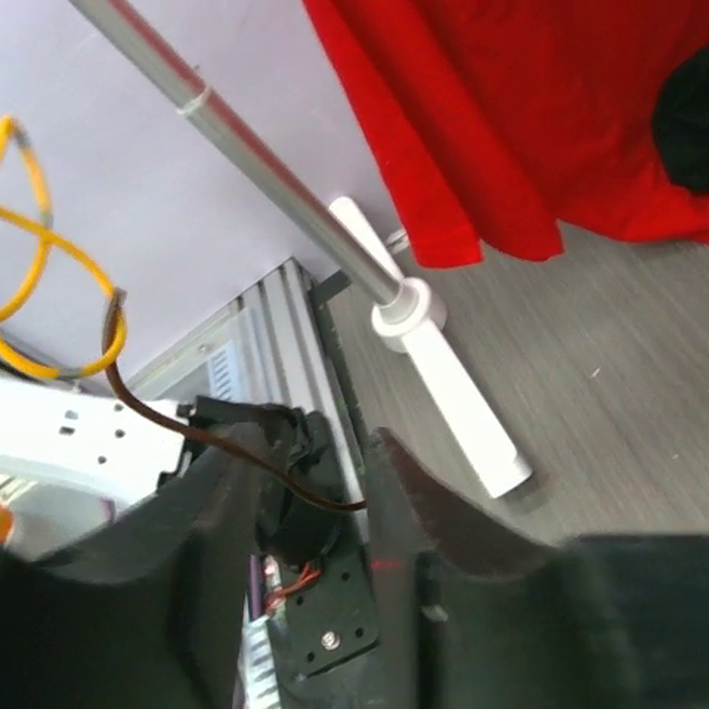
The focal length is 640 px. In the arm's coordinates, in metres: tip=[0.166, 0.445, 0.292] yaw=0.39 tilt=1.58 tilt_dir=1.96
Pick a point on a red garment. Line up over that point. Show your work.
Red garment: at (501, 87)
Where the gripper would land: (614, 687)
Gap right in the image ≈ 0.062 m, ignoring height (the point only appears left of the landing spot because of the viewpoint)
Gap up in the image ≈ 0.242 m
Image right, in the arm's axes = (cos(yaw), sin(yaw)) = (cos(0.39), sin(0.39)) = (0.925, 0.380)
Image up, in the arm's axes = (-sin(yaw), cos(yaw)) = (-0.380, 0.925)
Move = gap right × image right + gap up × image up = 0.062 × (0.925, 0.380) + 0.242 × (-0.380, 0.925) = (-0.035, 0.247) m
Goal = tip + move = (0.166, 0.445) + (-0.035, 0.247) = (0.131, 0.692) m
Length of the move = √((-0.035)² + 0.247²) = 0.249 m
Lined up before the move (within 0.02 m)? 0.249 ≥ 0.02, so no
